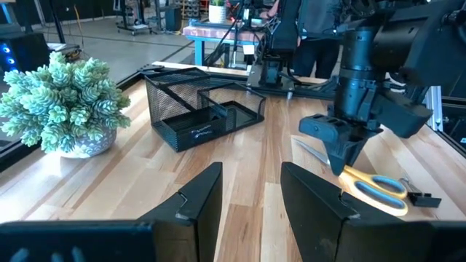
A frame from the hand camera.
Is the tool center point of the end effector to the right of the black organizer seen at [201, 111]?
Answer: Yes
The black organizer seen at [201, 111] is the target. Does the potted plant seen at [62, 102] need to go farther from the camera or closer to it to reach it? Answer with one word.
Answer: Farther
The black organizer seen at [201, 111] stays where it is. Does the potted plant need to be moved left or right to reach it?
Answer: Right
